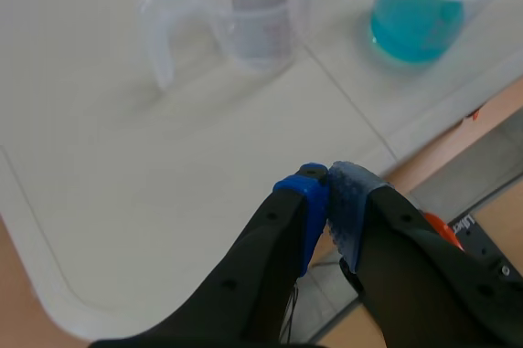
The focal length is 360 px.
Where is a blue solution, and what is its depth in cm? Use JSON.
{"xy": [417, 25], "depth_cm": 27.0}
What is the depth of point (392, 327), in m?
0.085
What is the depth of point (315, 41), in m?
0.321
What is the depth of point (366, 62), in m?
0.316
